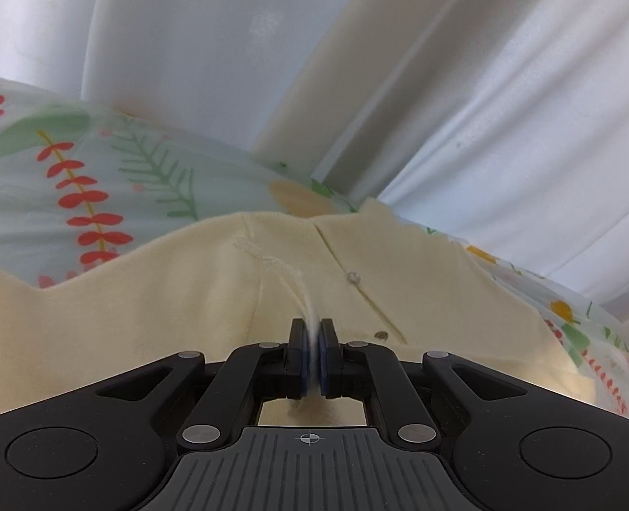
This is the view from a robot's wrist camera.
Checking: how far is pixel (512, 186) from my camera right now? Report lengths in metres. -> 0.371m.
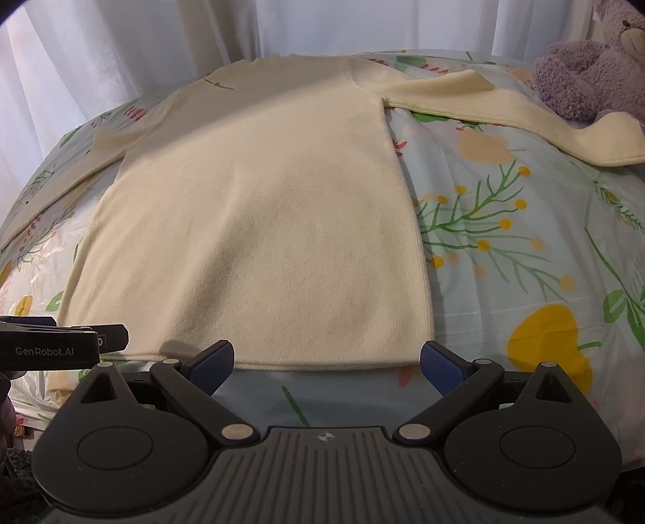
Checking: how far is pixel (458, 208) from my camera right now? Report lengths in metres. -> 0.248m.
